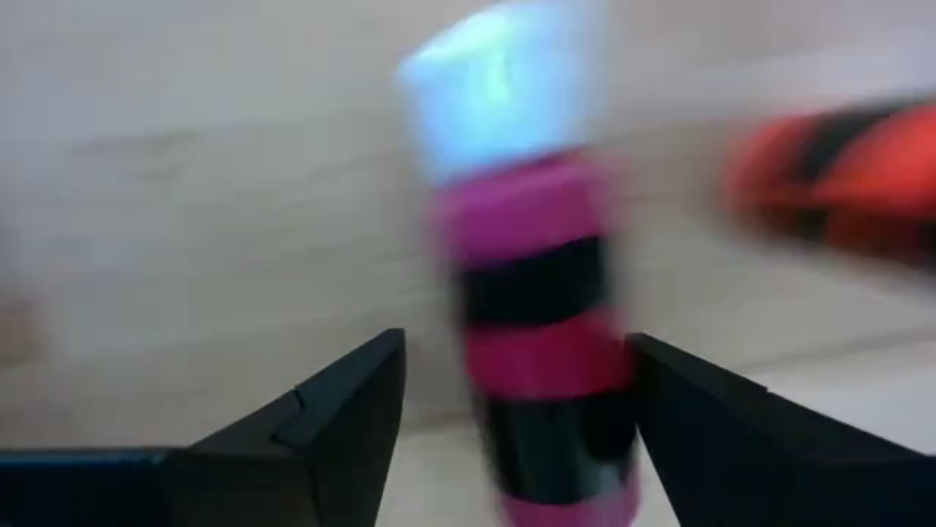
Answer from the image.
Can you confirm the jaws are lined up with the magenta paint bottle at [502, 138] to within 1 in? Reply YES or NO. NO
